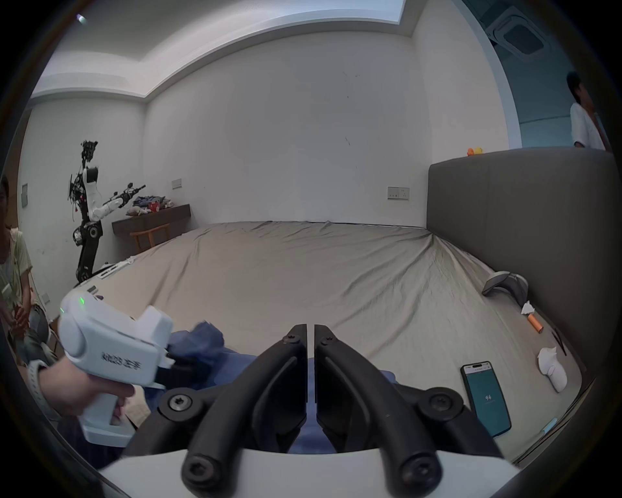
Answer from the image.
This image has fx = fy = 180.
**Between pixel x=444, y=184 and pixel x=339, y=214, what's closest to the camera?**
Pixel x=444, y=184 is the nearer one.

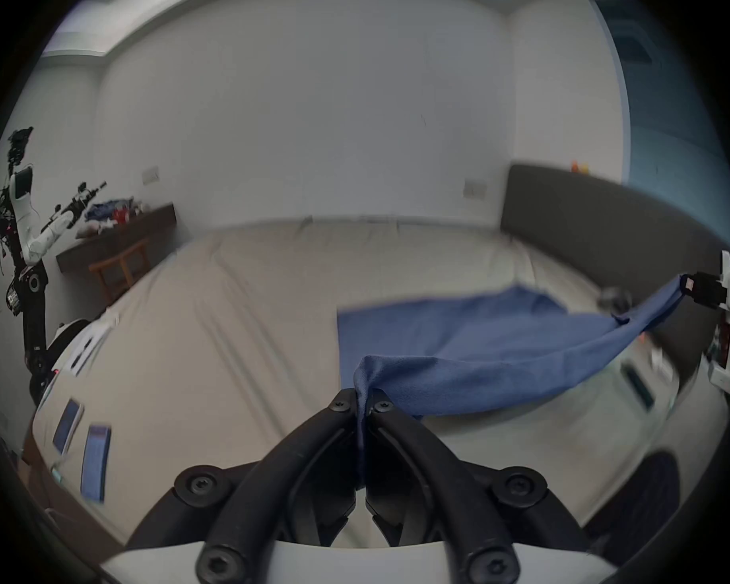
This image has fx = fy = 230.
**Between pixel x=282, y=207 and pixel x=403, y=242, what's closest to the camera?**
Pixel x=403, y=242 is the nearer one.

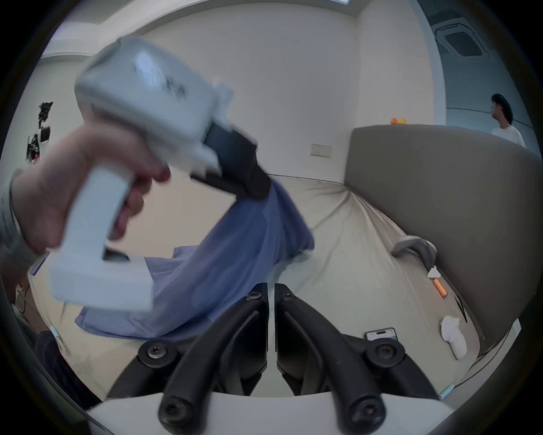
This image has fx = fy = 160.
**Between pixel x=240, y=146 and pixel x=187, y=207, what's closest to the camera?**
Pixel x=240, y=146 is the nearer one.

